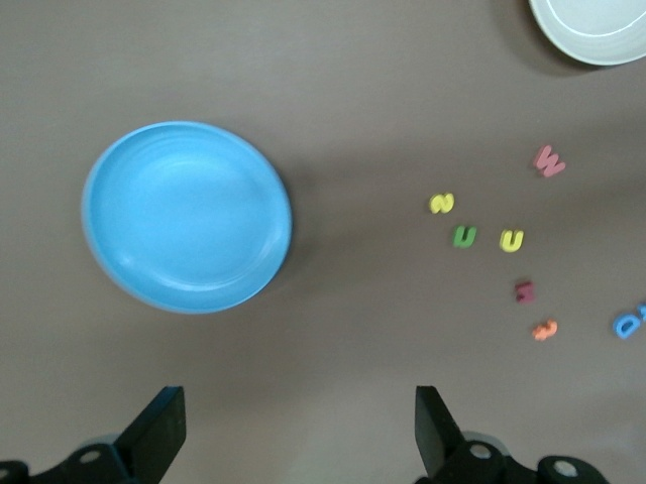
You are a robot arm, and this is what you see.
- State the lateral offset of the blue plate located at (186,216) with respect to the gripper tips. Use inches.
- It comes to 5.3 inches left.
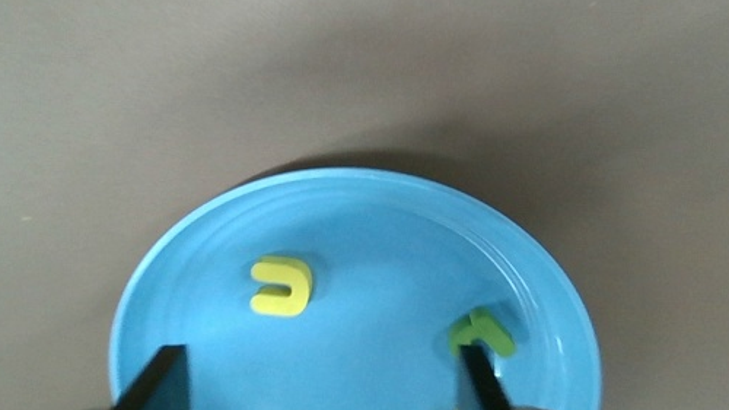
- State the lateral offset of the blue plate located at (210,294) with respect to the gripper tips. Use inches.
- It comes to 2.1 inches left.
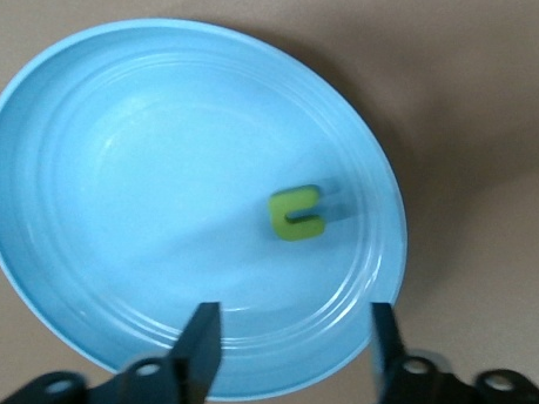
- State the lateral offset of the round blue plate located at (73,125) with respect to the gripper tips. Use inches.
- It comes to 4.2 inches left.
